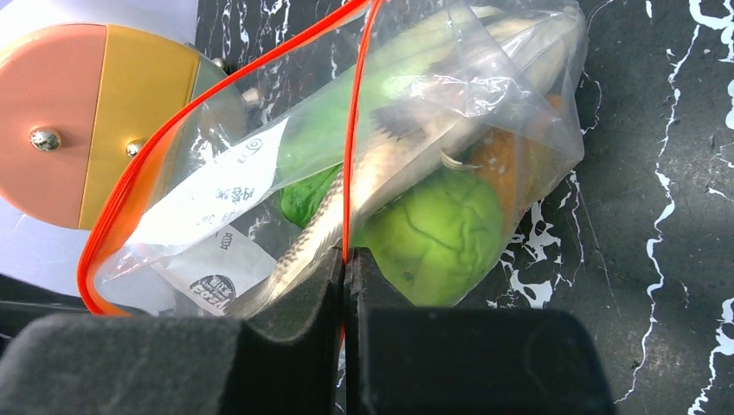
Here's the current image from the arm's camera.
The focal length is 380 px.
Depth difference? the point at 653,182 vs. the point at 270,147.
4.0 cm

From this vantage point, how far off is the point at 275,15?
45.9 cm

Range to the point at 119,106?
35.9 cm

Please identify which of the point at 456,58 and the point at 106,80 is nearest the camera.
the point at 456,58

